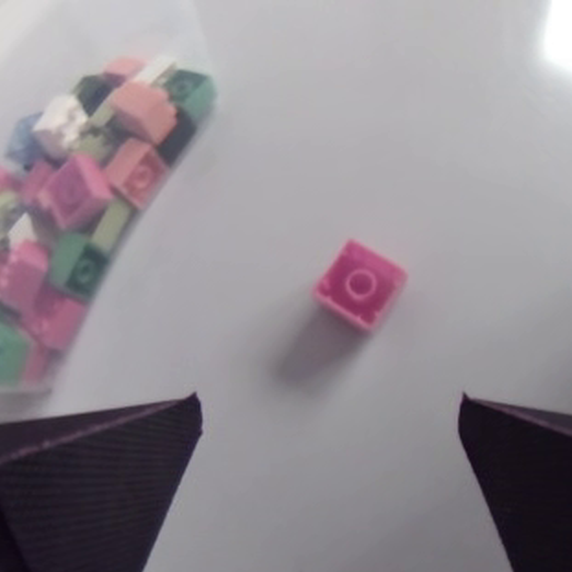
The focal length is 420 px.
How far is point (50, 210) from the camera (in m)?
0.196
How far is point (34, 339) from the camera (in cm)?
19.1
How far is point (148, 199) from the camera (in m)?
0.236
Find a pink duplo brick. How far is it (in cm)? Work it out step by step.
Location: (359, 286)
Endpoints: (331, 266), (391, 306)
Size in pixels = √((391 - 331)² + (306 - 266)²) = 72 px
Real size ≈ 3.2 cm
Distance from the camera = focal length × real size / size in pixels = 420 × 3.2 / 72 = 18.7 cm
